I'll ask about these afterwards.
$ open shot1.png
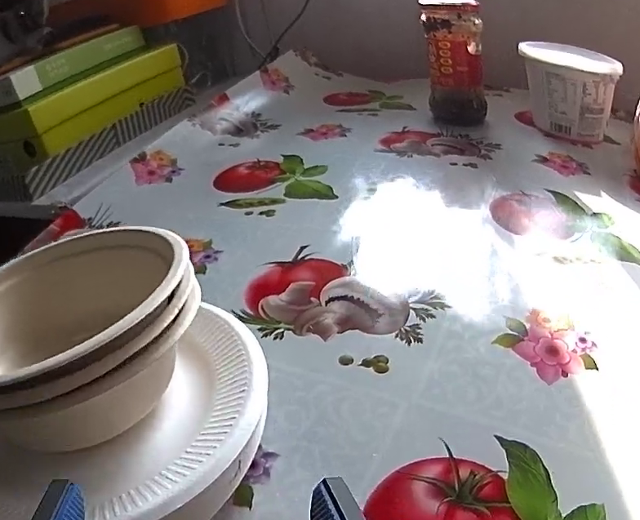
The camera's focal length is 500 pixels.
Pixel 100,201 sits 43.5 centimeters from the camera.
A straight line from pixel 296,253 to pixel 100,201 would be 21.6 centimeters long.
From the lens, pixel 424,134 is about 50.3 centimeters away.
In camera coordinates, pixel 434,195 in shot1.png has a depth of 38.8 centimeters.
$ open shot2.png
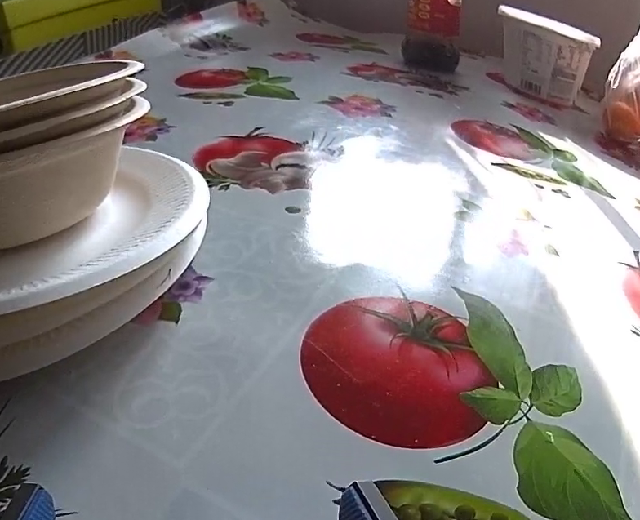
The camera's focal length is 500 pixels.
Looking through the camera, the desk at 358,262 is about 21.0 centimeters away.
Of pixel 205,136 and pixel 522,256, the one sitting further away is pixel 205,136.
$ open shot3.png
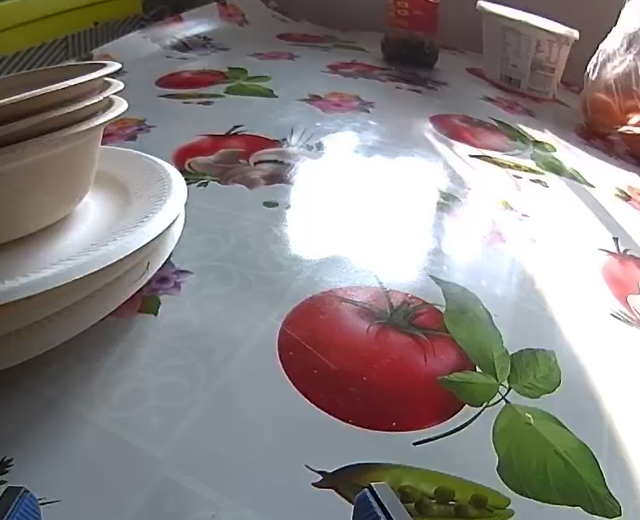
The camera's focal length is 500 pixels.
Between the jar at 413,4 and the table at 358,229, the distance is 38.2 centimeters.
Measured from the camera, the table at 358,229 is 23.1 centimeters away.
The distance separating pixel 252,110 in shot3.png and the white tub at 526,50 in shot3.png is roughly 31.7 centimeters.
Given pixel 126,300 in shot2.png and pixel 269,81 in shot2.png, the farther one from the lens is pixel 269,81 in shot2.png.
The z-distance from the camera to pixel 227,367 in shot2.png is 15.7 centimeters.
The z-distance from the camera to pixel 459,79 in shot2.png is 51.1 centimeters.
